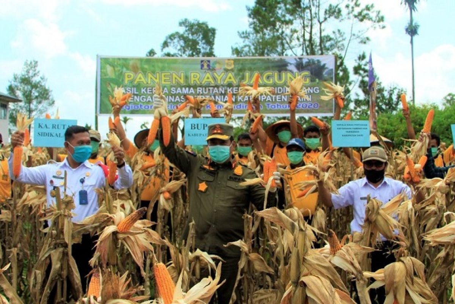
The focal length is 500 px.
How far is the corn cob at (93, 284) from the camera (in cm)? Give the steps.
Endpoints: (97, 270), (93, 297)
Actual size ≈ 11.0 cm
Size in pixels = √((97 − 93)² + (297 − 270)²) = 27 px
Depth = focal length × actual size / size in pixels = 500 × 11.0 / 27 = 203.7 cm
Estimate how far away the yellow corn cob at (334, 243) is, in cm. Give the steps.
Endpoints: (329, 229), (333, 254)
Actual size ≈ 12.1 cm
Size in pixels = √((333 − 329)² + (254 − 229)²) = 25 px
Depth = focal length × actual size / size in pixels = 500 × 12.1 / 25 = 242.0 cm
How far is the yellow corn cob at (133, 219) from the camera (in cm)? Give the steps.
Endpoints: (119, 232), (144, 207)
Actual size ≈ 17.1 cm
Size in pixels = √((144 − 119)² + (232 − 207)²) = 35 px
Depth = focal length × actual size / size in pixels = 500 × 17.1 / 35 = 244.3 cm
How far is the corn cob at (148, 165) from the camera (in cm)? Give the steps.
Endpoints: (139, 169), (155, 161)
Actual size ≈ 19.3 cm
Size in pixels = √((155 − 139)² + (169 − 161)²) = 18 px
Depth = focal length × actual size / size in pixels = 500 × 19.3 / 18 = 536.1 cm
